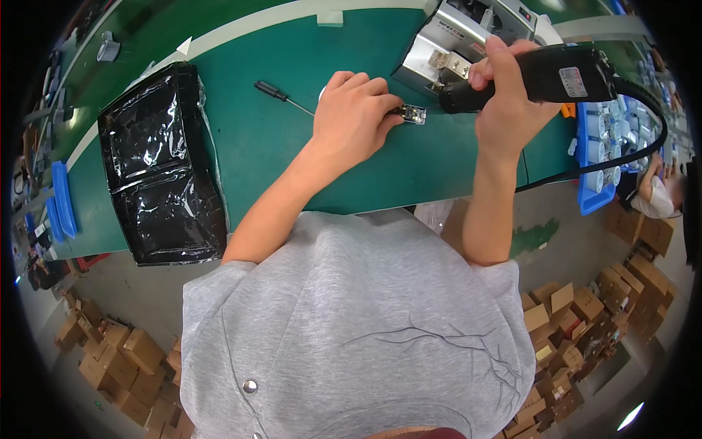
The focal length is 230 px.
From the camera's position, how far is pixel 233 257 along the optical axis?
301 millimetres

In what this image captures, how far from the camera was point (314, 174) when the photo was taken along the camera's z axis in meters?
0.25

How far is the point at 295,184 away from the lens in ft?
0.85

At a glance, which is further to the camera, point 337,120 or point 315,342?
point 337,120

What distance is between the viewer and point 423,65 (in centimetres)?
22.7

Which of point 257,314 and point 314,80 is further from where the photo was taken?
point 314,80

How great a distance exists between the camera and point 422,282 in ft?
0.86

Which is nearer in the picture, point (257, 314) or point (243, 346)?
point (243, 346)

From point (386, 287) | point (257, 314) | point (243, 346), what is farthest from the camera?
point (386, 287)

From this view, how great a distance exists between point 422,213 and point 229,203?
1.01 m

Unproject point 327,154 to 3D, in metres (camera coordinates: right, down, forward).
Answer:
(-0.032, -0.065, 0.243)

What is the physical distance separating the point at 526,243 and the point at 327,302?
5.905 ft

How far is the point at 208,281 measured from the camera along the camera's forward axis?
0.27 meters

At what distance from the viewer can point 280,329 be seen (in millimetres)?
183

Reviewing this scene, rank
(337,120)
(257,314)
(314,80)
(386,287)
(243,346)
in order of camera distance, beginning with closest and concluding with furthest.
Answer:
(243,346) < (257,314) < (337,120) < (386,287) < (314,80)

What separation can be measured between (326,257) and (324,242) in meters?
0.03

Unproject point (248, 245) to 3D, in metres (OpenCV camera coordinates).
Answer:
(-0.154, 0.044, 0.292)

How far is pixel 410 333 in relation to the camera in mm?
196

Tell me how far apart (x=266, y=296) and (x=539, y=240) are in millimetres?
1920

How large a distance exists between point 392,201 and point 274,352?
298 mm

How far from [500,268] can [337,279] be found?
0.23 metres

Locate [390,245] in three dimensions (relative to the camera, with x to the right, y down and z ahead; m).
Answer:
(0.052, 0.049, 0.350)

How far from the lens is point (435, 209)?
1.14 metres
